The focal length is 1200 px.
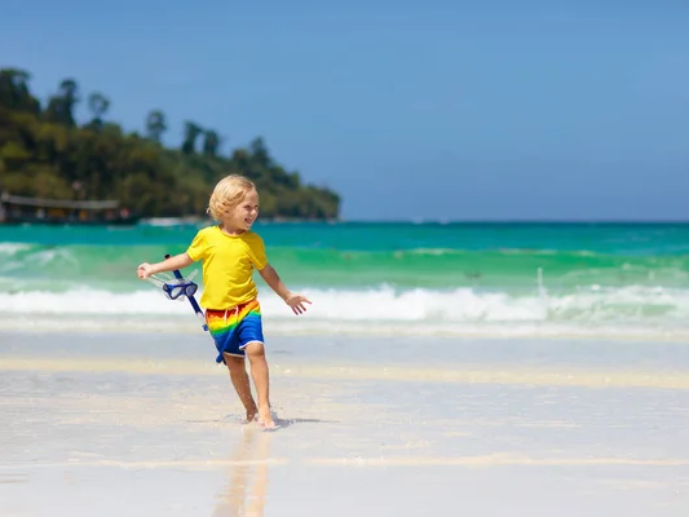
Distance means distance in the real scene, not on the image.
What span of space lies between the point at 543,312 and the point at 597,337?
15.8 feet

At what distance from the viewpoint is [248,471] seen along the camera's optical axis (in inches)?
212

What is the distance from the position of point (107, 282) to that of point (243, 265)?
16.6m

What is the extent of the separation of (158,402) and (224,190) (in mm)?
1957

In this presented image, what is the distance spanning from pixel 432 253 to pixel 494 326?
1865 cm

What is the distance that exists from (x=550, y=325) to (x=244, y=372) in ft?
25.1

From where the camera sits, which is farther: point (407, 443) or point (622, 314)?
point (622, 314)

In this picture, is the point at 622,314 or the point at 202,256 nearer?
the point at 202,256

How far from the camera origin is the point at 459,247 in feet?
177

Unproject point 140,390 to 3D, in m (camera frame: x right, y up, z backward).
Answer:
(-1.39, -0.90, -8.16)

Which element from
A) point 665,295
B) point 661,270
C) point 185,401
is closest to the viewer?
point 185,401

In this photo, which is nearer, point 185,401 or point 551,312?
point 185,401

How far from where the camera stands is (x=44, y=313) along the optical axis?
51.7 feet

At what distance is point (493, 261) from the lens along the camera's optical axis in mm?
30943

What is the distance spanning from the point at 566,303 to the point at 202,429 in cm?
1238

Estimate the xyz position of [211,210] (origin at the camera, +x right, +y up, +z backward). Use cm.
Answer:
(-70, 26, -631)

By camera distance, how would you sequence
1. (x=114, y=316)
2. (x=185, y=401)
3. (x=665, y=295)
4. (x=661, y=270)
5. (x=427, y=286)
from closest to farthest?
(x=185, y=401), (x=114, y=316), (x=665, y=295), (x=427, y=286), (x=661, y=270)

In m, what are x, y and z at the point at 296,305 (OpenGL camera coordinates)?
(-0.26, -0.26, -6.59)

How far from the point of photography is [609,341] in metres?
12.1

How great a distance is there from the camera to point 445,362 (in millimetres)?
10029

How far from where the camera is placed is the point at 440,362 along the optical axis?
10.0 meters

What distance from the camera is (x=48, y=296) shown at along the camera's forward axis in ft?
60.7

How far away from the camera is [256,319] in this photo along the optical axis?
21.1ft
